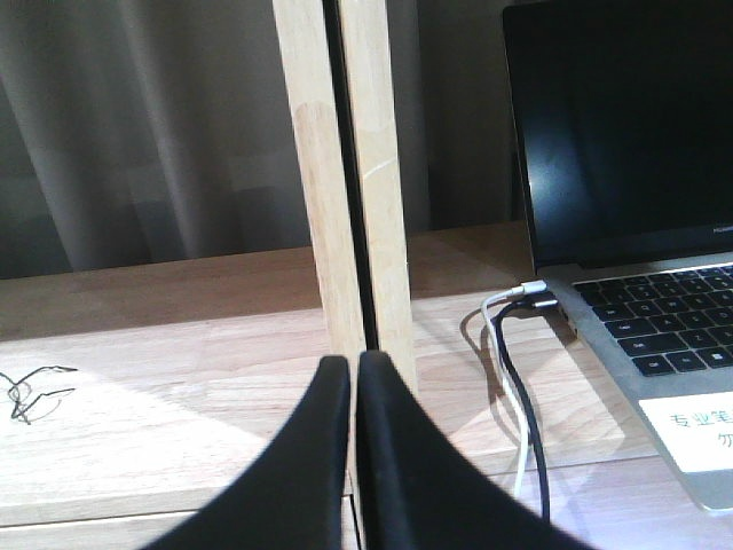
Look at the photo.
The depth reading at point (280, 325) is 45.4 centimeters.
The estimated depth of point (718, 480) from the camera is 27.2 centimeters.
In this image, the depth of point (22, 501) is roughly 32.1 centimeters.
